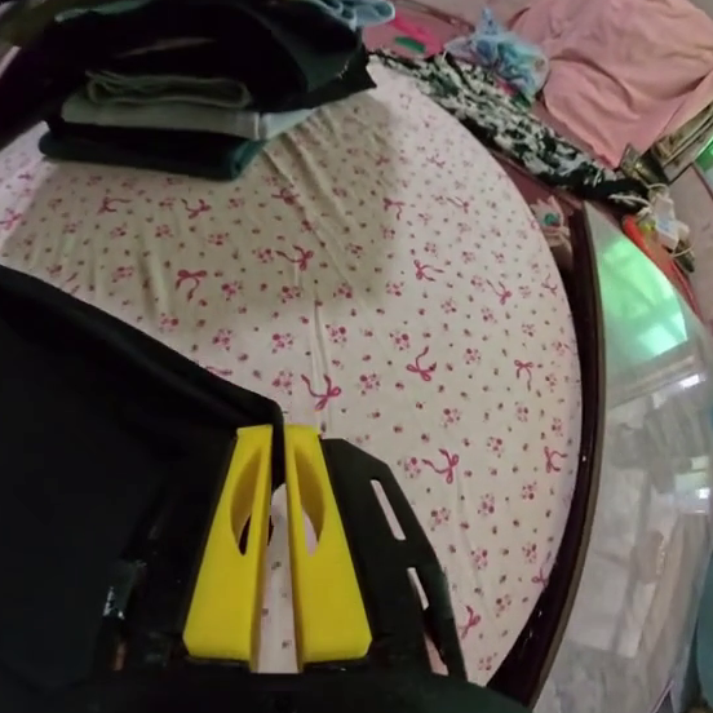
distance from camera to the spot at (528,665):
22.0 cm.
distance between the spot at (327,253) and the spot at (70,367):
23.1 cm.
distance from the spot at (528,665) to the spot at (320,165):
51.7 cm.
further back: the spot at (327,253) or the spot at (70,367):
The spot at (327,253).
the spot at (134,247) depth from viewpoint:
27.1 cm.
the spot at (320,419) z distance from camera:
25.4 cm.
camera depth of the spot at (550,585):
26.2 cm.
